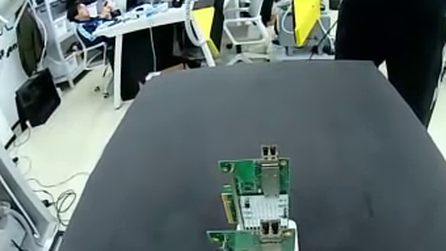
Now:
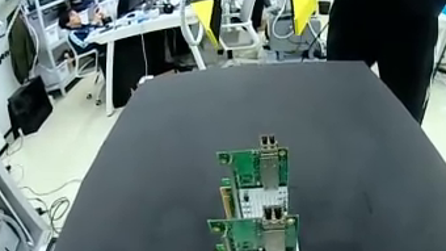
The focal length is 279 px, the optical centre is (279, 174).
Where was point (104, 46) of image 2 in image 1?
[112, 39]
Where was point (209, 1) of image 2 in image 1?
[209, 10]
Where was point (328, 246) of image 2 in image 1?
[327, 250]
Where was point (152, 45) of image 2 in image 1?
[161, 38]
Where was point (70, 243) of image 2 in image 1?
[74, 242]
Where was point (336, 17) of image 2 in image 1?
[344, 16]
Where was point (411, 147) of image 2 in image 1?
[416, 151]
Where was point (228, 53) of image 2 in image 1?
[237, 47]
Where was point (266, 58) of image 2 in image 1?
[276, 53]
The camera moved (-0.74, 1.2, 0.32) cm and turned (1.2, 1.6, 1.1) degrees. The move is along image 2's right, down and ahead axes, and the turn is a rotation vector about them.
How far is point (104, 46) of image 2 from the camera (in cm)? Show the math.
In image 1: (112, 39)
Lens distortion: too large to triangulate
Depth by eye ~ 188.2 cm
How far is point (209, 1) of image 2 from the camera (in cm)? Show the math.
In image 1: (209, 10)
Lens distortion: too large to triangulate
Depth by eye ~ 19.5 cm
